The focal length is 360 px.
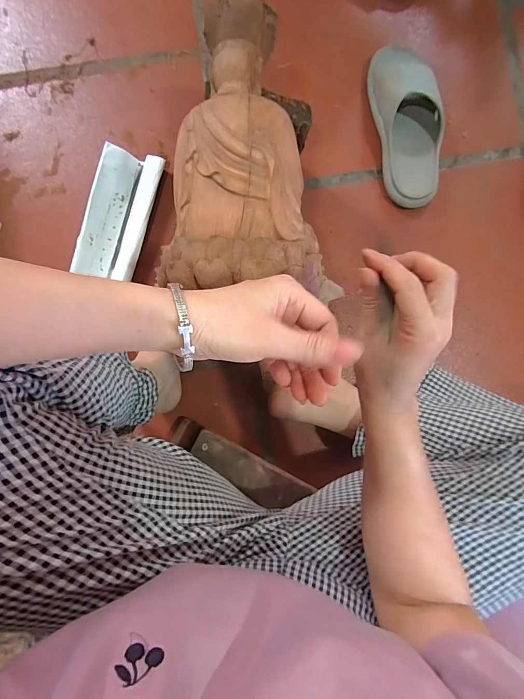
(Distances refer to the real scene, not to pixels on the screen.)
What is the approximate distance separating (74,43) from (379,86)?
1.686ft

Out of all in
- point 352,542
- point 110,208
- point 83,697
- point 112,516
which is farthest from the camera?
point 110,208

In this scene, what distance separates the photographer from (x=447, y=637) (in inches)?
10.65

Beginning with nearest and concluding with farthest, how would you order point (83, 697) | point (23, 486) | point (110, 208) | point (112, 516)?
point (83, 697) < point (23, 486) < point (112, 516) < point (110, 208)

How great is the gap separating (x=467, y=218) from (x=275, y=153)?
37.8 centimetres

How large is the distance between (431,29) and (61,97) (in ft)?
2.097

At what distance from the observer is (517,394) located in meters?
0.598

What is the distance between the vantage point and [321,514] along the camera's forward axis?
409mm

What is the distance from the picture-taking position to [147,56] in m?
0.607

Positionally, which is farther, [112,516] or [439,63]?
[439,63]

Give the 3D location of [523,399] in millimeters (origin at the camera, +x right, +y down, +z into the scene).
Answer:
(437, 83, 598)

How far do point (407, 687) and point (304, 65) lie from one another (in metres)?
0.790

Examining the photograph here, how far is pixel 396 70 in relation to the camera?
1.801 ft

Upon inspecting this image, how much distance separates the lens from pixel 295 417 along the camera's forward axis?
53.2 centimetres

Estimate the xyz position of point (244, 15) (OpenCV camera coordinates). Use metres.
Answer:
(-0.020, -0.372, 0.400)

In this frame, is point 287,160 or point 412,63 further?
point 412,63

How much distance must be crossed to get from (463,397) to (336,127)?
48.6 centimetres

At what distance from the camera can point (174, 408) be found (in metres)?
0.586

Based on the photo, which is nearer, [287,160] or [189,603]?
[189,603]

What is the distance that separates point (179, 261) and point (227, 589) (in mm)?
309

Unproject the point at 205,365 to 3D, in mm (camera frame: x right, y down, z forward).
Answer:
(-92, 27, 583)

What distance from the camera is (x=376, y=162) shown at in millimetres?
599

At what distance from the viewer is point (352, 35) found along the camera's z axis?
61.5cm
